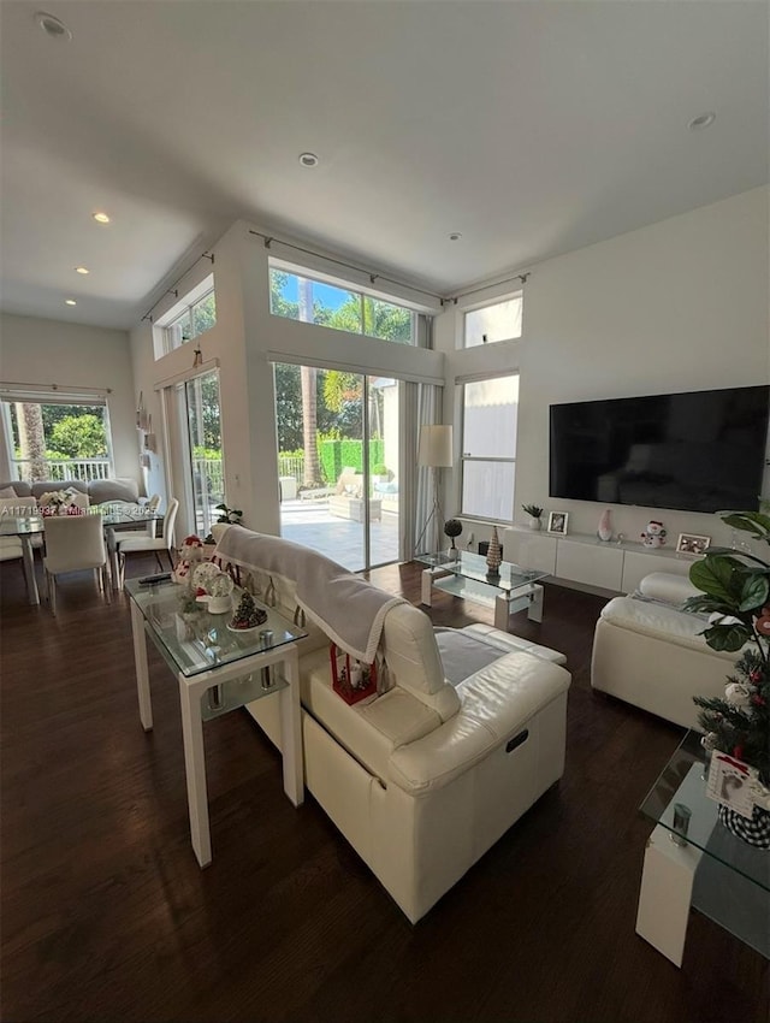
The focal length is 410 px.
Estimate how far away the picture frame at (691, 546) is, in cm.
337.1
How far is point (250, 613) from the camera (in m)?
1.68
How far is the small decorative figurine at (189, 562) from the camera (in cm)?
207.6
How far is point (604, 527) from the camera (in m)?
3.83
